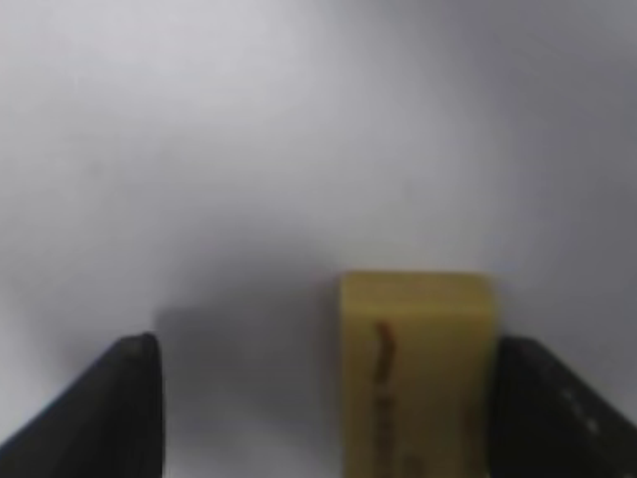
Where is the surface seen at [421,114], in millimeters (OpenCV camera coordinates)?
(15, -18, 115)

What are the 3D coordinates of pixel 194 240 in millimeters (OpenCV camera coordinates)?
(-19, 0, 123)

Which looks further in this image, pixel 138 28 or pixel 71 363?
pixel 71 363

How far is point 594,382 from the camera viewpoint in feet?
0.425

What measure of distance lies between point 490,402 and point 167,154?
0.058 m

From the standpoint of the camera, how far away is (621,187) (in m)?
0.118

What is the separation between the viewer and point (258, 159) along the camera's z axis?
118mm

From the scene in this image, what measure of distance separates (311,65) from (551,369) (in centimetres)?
5.2

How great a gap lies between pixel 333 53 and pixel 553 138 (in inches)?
1.32

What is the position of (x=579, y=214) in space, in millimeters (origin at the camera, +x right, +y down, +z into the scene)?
(38, -4, 119)

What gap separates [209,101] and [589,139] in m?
0.054

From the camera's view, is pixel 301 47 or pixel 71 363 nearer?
pixel 301 47

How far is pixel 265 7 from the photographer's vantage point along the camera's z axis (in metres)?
0.110

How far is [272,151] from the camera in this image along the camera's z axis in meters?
0.118

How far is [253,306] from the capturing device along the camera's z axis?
0.417ft

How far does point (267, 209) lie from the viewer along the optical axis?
0.397ft

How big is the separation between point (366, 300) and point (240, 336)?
0.023 meters

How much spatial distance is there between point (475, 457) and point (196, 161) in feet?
0.195

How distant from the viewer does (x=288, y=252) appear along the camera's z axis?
123 millimetres

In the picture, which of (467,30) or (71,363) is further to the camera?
(71,363)

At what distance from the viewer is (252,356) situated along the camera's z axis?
0.428ft
